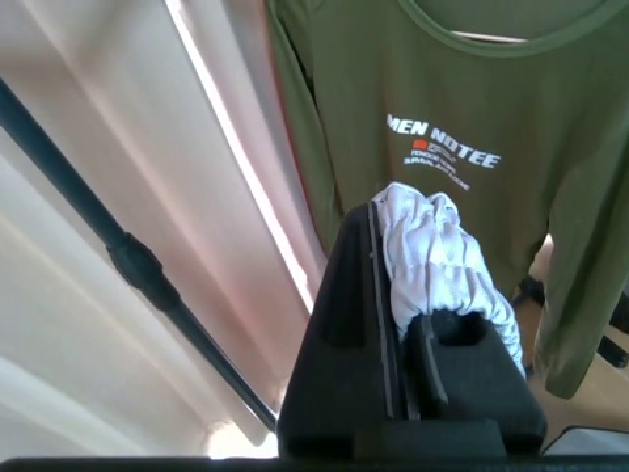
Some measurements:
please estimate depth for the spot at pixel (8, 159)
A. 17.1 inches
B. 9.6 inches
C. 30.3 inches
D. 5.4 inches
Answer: A.
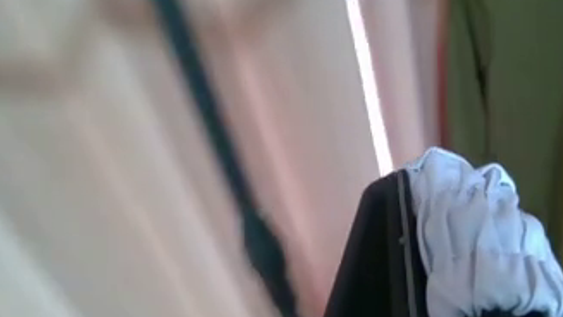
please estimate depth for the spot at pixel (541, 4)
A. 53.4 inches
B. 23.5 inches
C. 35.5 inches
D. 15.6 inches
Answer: D.
